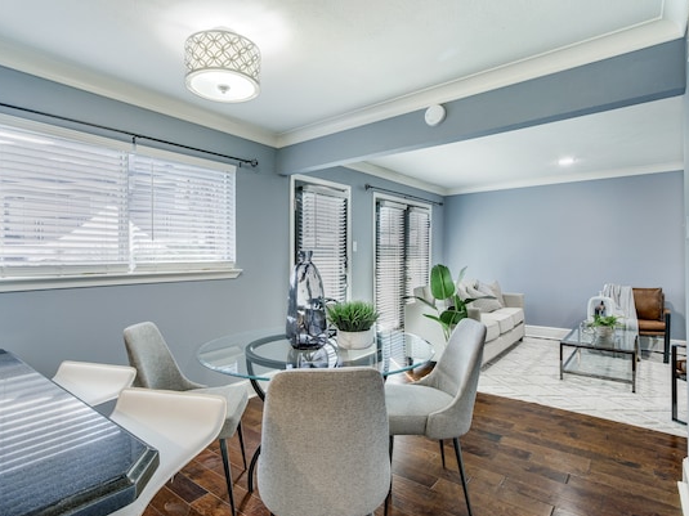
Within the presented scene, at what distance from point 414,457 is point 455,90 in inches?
92.8

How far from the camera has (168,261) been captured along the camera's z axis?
277cm

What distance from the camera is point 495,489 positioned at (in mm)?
2086

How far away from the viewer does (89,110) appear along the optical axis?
7.64 ft

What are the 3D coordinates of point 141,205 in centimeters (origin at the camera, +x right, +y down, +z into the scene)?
(-145, -38, 262)

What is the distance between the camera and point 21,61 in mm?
2025

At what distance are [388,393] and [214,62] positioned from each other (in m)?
1.85

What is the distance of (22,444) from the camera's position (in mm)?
649

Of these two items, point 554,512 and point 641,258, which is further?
point 641,258

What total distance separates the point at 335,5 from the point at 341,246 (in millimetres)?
2986

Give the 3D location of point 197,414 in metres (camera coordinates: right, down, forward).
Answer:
(-0.44, 0.47, 1.12)

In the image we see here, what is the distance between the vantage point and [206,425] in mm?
1099

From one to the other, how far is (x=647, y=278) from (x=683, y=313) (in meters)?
0.55

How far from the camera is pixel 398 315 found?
556cm

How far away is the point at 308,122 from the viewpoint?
10.5ft

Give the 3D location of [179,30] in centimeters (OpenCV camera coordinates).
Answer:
(-83, -115, 186)

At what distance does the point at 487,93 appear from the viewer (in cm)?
242

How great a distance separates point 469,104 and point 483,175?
3.41 m

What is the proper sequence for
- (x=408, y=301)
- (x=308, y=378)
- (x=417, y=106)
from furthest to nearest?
(x=408, y=301) > (x=417, y=106) > (x=308, y=378)

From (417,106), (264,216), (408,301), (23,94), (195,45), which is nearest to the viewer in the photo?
(195,45)

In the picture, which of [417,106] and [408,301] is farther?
[408,301]

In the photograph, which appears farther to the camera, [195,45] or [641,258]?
[641,258]

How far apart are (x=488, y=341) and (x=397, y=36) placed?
3352mm
